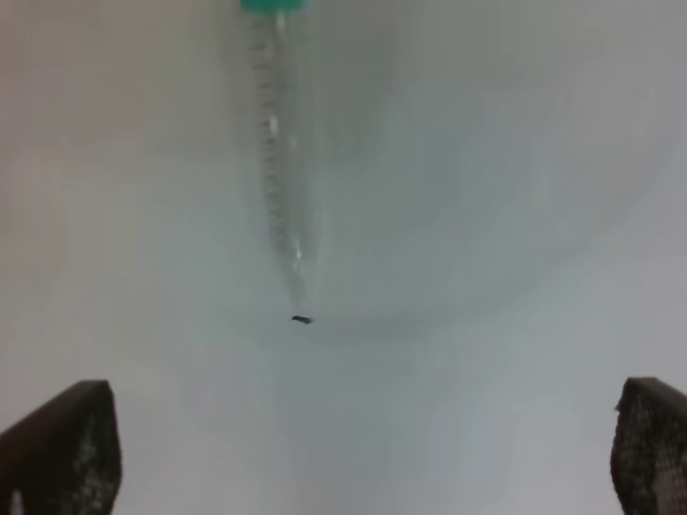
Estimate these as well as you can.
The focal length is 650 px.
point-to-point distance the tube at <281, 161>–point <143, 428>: 12.6 cm
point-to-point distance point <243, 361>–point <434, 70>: 13.5 cm
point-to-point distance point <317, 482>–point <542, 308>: 11.9 cm
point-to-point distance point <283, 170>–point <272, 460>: 12.3 cm
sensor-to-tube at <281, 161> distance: 24.6 cm
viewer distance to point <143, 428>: 27.3 cm
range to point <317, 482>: 28.0 cm
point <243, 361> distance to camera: 26.6 cm
